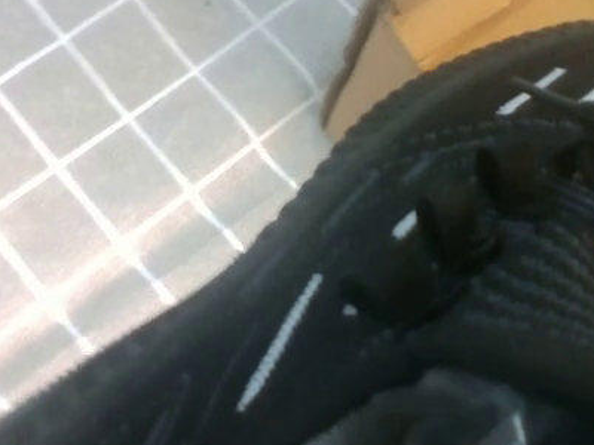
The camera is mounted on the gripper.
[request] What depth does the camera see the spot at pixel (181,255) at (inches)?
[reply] 16.3
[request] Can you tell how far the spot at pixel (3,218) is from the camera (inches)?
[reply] 16.1
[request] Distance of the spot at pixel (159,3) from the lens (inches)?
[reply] 17.6
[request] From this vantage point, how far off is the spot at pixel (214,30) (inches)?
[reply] 17.6
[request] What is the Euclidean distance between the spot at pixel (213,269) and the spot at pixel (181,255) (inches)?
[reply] 0.6
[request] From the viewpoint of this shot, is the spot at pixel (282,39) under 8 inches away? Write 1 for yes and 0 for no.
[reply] 0
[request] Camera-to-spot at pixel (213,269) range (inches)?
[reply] 16.3
